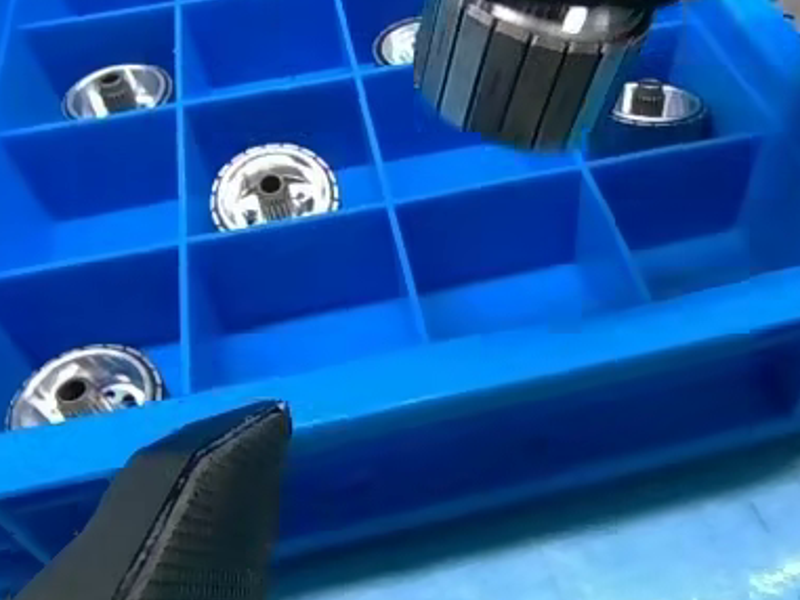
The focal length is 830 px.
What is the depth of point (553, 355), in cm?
15.1
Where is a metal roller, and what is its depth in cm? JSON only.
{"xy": [525, 78], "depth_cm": 11.9}
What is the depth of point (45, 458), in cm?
14.0
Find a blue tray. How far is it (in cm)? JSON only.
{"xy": [637, 343], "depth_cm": 15.2}
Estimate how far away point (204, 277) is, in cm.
20.6
